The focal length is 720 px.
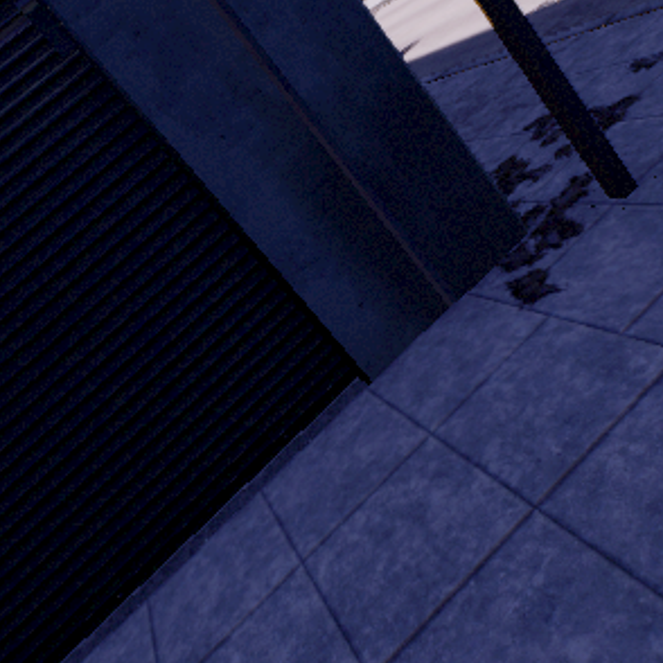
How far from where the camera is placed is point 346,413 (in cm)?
634

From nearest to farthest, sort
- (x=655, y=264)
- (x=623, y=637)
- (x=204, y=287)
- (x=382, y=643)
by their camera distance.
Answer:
1. (x=623, y=637)
2. (x=382, y=643)
3. (x=655, y=264)
4. (x=204, y=287)

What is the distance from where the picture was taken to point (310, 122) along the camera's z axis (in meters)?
5.90

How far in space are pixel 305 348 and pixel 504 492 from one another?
2.79m

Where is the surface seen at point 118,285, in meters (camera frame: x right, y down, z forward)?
(-1.84, -0.43, 6.09)

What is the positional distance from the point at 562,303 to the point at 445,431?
131cm

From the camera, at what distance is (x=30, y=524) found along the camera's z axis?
6.24 metres

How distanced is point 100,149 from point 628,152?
4713mm

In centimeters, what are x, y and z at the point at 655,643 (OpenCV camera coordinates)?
(130, 124, 319)

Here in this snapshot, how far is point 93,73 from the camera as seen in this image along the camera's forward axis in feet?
18.6

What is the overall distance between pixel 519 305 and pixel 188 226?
2852mm

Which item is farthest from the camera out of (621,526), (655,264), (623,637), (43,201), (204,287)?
(204,287)

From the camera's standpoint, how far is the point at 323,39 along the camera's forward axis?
18.7 feet

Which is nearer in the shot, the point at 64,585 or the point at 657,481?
the point at 657,481

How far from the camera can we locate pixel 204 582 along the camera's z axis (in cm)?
578

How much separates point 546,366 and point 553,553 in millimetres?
1506

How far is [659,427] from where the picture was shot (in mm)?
4004

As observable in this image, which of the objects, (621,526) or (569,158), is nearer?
(621,526)

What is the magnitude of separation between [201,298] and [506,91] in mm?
6658

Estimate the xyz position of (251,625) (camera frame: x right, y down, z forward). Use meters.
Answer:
(-0.55, 1.90, 5.00)

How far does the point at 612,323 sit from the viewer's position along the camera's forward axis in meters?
4.91

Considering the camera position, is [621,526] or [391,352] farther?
[391,352]

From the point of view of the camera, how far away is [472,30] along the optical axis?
58.8ft
